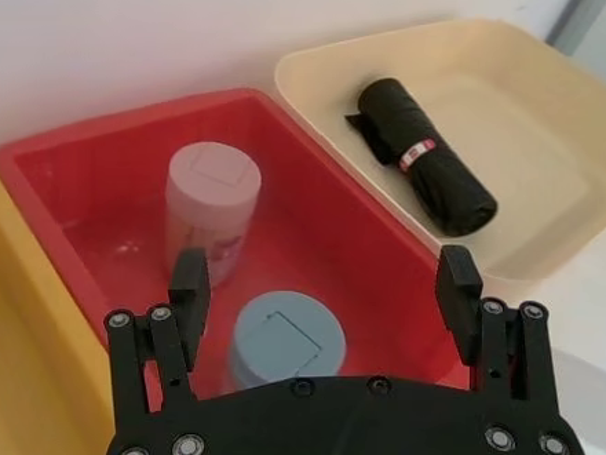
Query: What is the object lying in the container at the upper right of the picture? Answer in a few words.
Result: A roll of black bags
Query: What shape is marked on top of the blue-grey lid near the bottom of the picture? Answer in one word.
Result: Square
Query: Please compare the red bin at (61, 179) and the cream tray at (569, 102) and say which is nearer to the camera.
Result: The red bin
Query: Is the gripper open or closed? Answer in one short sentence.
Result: The gripper is open.
